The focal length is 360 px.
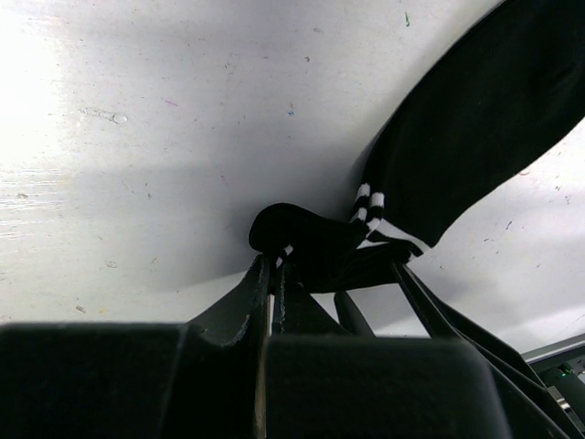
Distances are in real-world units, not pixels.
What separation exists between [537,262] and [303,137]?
22.3cm

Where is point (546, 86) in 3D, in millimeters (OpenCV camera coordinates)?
(106, -56, 147)

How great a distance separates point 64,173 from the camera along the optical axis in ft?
0.341

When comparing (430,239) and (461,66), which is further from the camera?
(430,239)

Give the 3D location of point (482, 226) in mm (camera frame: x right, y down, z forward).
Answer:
(107, 3, 200)

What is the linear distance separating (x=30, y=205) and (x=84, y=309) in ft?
0.160

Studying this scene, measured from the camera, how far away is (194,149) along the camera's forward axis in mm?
114

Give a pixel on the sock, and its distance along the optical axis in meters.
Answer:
(475,120), 0.147 meters

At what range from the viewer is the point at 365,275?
173mm

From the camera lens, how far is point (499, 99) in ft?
0.475

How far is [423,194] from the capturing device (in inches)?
6.35

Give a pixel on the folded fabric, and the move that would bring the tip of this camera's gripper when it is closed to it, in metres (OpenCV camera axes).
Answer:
(311, 241), offset (0.014, -0.009, -0.003)

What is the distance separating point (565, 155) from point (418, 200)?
9.5 centimetres

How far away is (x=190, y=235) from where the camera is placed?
0.133 metres

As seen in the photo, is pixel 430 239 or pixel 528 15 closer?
pixel 528 15

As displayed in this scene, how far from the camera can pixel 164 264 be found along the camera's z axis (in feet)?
0.448

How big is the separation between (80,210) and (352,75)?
9.8cm

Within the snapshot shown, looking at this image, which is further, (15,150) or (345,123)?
(345,123)

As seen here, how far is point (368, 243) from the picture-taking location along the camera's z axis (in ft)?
0.545
